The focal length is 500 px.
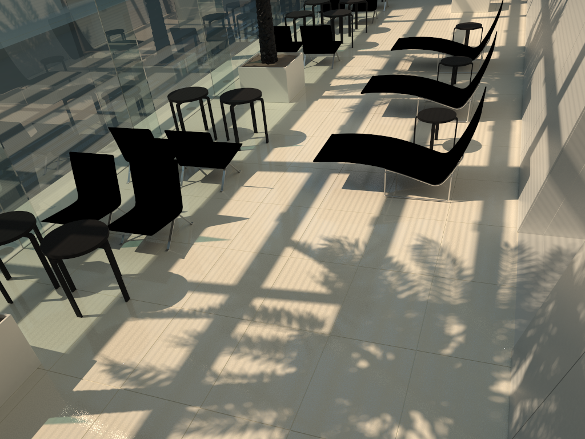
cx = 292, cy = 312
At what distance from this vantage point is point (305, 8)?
13.9m

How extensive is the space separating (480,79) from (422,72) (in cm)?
296

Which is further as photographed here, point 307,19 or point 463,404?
point 307,19

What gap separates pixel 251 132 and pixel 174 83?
172 centimetres

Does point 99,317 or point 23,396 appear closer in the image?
point 23,396

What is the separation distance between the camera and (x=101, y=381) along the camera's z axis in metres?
4.59

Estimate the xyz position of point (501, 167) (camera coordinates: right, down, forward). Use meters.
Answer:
(2.94, -2.03, 6.99)

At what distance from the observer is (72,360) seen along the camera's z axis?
483 cm

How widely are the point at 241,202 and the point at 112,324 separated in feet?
8.69

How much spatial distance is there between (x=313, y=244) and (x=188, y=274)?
1.52m

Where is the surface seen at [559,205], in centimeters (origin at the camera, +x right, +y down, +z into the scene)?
(290, -116, 541)

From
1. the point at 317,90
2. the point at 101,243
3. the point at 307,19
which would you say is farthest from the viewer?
the point at 307,19

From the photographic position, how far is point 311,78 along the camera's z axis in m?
10.8

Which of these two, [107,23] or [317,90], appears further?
[317,90]

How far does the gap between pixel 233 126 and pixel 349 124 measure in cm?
207

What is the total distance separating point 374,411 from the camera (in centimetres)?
406

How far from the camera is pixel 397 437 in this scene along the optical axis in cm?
387

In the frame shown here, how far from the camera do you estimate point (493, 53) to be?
11.0 meters

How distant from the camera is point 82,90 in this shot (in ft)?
23.0

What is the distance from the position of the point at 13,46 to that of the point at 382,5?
521 inches

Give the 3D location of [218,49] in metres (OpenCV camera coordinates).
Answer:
(-1.44, -5.13, 9.72)

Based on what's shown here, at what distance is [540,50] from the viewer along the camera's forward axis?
8.68 m

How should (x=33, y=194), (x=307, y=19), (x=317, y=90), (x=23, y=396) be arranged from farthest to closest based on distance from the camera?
(x=307, y=19), (x=317, y=90), (x=33, y=194), (x=23, y=396)
